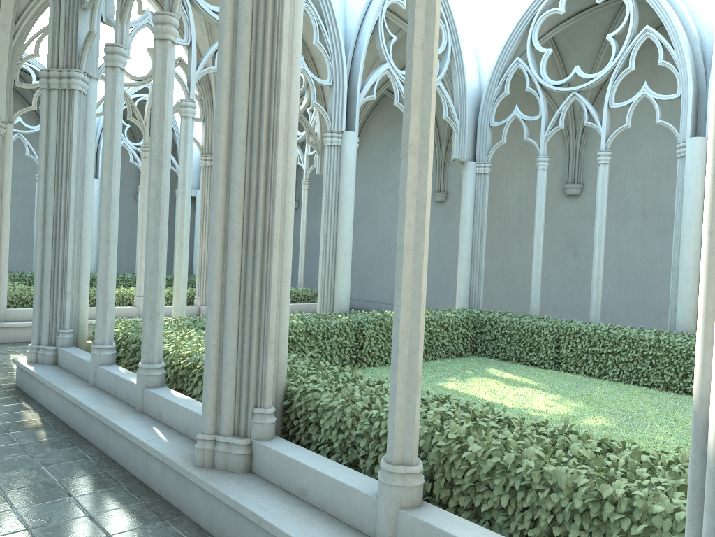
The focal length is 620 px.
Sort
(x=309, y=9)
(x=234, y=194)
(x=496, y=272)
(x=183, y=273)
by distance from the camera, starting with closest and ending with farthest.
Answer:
(x=234, y=194), (x=183, y=273), (x=309, y=9), (x=496, y=272)

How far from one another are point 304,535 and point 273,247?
1888 millimetres

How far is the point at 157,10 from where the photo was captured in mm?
13483

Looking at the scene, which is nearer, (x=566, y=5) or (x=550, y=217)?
(x=566, y=5)

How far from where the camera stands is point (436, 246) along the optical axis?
1992 cm

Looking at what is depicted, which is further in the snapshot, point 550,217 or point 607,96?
point 550,217

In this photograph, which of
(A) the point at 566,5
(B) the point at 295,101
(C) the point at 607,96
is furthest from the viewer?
(A) the point at 566,5

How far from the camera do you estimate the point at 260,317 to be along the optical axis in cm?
437

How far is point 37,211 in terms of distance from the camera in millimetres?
7837

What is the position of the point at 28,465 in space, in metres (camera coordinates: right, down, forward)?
(-2.79, 1.67, 5.25)

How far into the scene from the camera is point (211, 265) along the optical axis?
173 inches

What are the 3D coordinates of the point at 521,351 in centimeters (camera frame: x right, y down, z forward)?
(305, 154, 1150)

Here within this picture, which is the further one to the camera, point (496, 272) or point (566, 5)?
point (496, 272)

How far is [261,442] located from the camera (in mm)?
4265

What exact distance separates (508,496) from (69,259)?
651 cm

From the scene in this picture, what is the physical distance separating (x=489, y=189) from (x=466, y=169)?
527 cm

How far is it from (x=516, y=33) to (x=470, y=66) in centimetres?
147

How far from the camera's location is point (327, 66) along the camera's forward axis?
10702 millimetres

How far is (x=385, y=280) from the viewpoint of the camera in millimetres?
21646

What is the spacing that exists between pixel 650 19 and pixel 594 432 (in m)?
11.4

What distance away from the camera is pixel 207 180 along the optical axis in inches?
563

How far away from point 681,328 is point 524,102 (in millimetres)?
9460

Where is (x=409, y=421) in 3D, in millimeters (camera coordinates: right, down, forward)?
(277, 816, 3295)
